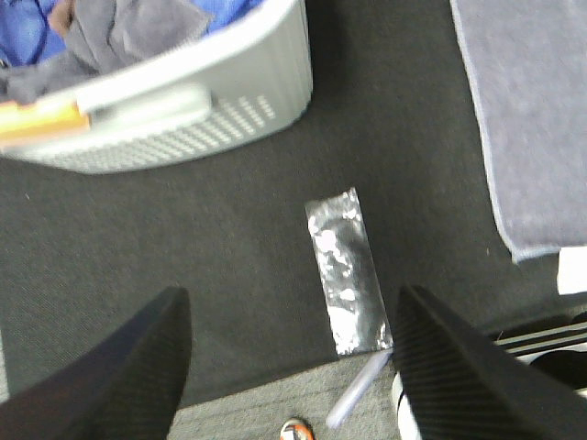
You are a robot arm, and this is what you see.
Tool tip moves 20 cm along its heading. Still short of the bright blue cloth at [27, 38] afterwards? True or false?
true

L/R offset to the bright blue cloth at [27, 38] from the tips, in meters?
left 0.207

